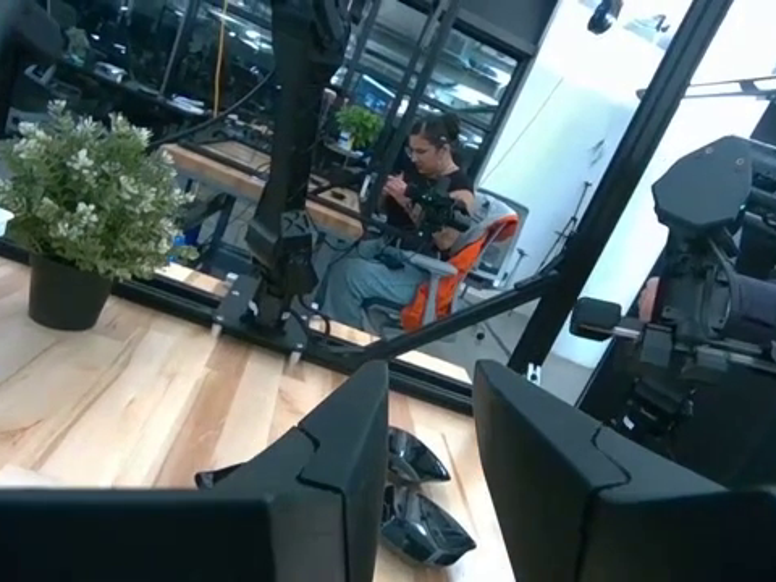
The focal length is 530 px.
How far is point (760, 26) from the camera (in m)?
2.696
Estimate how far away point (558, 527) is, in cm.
6.7
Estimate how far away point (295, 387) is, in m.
0.625
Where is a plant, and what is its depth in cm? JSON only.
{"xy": [94, 199], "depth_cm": 47.4}
